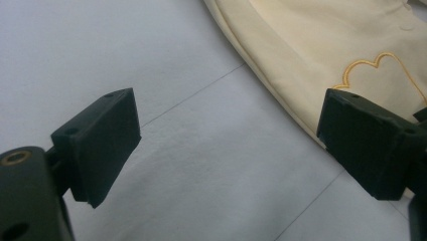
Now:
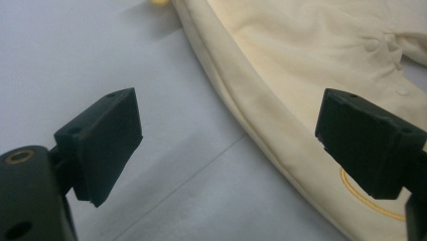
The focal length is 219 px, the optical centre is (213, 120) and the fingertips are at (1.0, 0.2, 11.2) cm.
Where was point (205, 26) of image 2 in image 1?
out of view
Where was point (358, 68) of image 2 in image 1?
[364, 6]
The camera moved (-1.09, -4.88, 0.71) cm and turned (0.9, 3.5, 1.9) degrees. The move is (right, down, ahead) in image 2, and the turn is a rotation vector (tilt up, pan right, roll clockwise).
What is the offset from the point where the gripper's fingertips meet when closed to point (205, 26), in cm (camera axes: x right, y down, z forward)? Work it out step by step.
Match in image 1: out of view, so can't triangulate
Depth by eye ≈ 15.9 cm
Right of the camera = (x − centre x) × depth ÷ focal length = (205 − 213) × 15.9 ÷ 219 = -0.6 cm
Down from the camera = (y − centre y) × depth ÷ focal length = (26 − 120) × 15.9 ÷ 219 = -6.8 cm
From the fingertips = (right, down, depth) − fingertips = (-0.6, -6.8, 15.9) − (1.0, 0.2, 11.2) = (-1.6, -7.0, 4.7) cm
Between the fingers? no
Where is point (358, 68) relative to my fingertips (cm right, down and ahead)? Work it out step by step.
Match in image 1: (364, 6)
Lens distortion: small
Corrected for the turn = (364, 6) rotated by (-0.9, -3.5, -1.9) degrees = (340, 10)
Shift in y = 10 − 68 = -58 px
Pixels from centre = 10 − 120 = -110 px
Depth = (focal length × move down − pixels from centre × move ahead) ÷ shift = (219 × (-4.88) − (-110) × 0.71) ÷ (-58) = (-1068.72 − (-78.1)) ÷ (-58) = -990.62 ÷ (-58) = 17.1 cm
Right of the camera = (x − centre x) × depth ÷ focal length = (358 − 213) × 17.1 ÷ 219 = 11.3 cm
Down from the camera = (y − centre y) × depth ÷ focal length = (68 − 120) × 17.1 ÷ 219 = -4.1 cm
From the fingertips = (right, down, depth) − fingertips = (11.3, -4.1, 17.1) − (1.0, 0.2, 11.2) = (10.3, -4.3, 5.9) cm
Between the fingers? no
